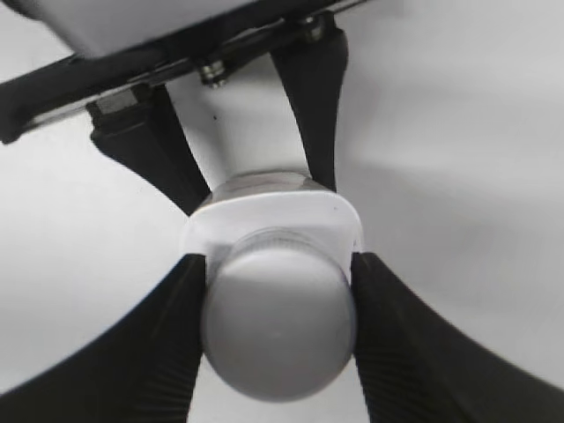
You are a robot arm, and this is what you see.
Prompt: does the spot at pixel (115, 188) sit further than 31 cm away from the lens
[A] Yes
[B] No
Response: [B] No

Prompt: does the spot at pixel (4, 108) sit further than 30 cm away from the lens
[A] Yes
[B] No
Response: [B] No

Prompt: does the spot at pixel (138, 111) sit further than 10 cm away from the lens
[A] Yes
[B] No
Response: [A] Yes

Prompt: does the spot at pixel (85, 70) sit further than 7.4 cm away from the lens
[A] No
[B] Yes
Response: [B] Yes

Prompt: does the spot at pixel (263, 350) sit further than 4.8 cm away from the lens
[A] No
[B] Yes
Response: [B] Yes

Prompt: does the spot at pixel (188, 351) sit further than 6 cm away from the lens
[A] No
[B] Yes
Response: [B] Yes

